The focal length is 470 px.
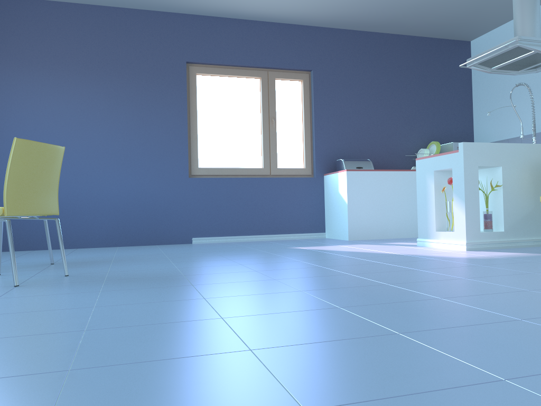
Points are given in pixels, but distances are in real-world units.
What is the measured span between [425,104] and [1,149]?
4.84 meters

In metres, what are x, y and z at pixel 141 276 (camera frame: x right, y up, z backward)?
(-0.67, -0.38, -2.43)

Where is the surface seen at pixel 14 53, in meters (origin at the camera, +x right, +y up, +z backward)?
(-2.52, 1.47, -4.60)

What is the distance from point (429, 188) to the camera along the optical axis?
3857mm

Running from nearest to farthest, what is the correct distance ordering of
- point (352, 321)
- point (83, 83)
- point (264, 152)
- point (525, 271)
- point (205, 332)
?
1. point (205, 332)
2. point (352, 321)
3. point (525, 271)
4. point (83, 83)
5. point (264, 152)

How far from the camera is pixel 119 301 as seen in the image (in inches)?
68.5

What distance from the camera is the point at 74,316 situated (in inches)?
58.7

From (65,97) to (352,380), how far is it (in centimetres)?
466

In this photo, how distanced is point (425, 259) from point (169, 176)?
117 inches

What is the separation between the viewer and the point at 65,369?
978mm

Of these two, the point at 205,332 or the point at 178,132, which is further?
the point at 178,132

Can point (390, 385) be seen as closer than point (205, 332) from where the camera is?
Yes

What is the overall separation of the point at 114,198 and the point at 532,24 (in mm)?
4191

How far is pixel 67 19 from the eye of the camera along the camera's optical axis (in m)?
4.75

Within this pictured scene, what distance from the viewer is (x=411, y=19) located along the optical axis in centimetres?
540

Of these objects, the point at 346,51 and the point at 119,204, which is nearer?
the point at 119,204

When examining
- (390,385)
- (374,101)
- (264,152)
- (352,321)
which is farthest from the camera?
(374,101)

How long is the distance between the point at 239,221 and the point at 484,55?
2.88m

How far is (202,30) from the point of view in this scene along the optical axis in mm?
5144

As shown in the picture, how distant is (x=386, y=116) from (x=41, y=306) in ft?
16.1

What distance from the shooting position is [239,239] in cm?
520

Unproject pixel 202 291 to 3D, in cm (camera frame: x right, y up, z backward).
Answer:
(-28, -36, -192)

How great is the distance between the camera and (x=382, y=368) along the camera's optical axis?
93 centimetres
